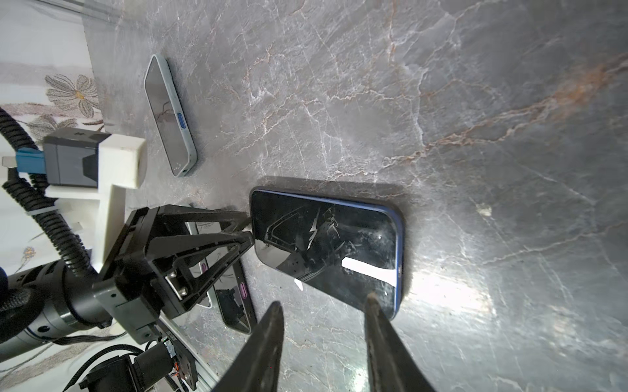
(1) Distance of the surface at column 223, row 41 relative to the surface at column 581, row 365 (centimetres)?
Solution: 33.3 centimeters.
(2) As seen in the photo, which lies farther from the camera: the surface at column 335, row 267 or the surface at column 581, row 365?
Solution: The surface at column 335, row 267.
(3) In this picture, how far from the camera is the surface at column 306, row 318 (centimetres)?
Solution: 21.6 centimeters.
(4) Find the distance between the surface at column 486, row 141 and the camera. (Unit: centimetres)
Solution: 11.1 centimeters.
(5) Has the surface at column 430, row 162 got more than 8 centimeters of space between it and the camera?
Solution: Yep.
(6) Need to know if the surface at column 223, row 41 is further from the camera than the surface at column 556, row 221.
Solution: Yep.
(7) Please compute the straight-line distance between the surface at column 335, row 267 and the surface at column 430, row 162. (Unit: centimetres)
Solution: 9.9 centimeters.
